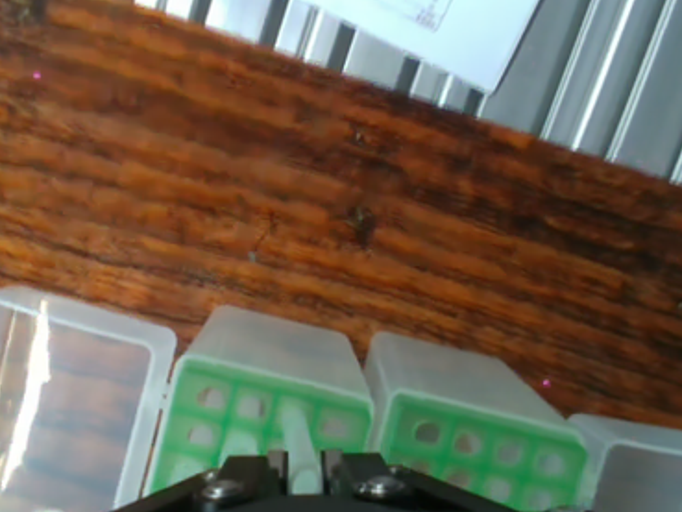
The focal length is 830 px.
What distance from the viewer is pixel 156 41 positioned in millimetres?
453

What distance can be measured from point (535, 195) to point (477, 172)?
35mm

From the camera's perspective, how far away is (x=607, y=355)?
492mm

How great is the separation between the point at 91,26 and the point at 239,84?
85mm

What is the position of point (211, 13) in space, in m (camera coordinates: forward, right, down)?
(0.453, -0.071, -0.133)

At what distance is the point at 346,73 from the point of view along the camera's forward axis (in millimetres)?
461

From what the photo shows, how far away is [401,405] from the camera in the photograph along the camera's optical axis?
1.162 ft

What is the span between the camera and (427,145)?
46.9cm

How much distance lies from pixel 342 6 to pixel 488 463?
0.252 metres

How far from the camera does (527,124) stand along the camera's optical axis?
0.472 m

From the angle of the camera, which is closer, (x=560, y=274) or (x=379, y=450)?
(x=379, y=450)

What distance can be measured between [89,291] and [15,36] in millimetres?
146

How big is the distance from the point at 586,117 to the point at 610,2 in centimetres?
6.3

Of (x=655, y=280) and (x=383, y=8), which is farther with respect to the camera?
(x=655, y=280)

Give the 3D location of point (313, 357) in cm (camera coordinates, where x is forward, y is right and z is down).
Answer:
(40.0, -1.3, 4.9)

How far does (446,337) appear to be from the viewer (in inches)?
19.15

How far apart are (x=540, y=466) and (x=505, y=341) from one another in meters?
0.138

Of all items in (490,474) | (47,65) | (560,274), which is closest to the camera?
(490,474)

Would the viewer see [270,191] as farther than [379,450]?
Yes

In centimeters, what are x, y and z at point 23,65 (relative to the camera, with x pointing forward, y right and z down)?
(45.2, -17.4, -10.4)

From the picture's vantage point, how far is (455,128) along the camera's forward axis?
468 mm

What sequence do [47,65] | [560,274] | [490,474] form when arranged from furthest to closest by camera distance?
[560,274] > [47,65] > [490,474]

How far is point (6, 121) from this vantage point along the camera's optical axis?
456 millimetres
